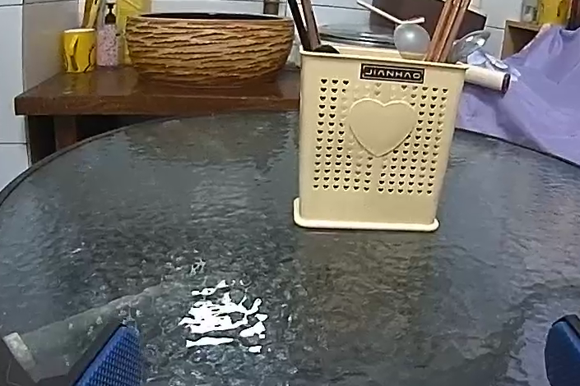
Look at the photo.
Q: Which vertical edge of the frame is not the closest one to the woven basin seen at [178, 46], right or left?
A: right
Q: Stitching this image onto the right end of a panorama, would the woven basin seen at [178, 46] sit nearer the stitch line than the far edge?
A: yes
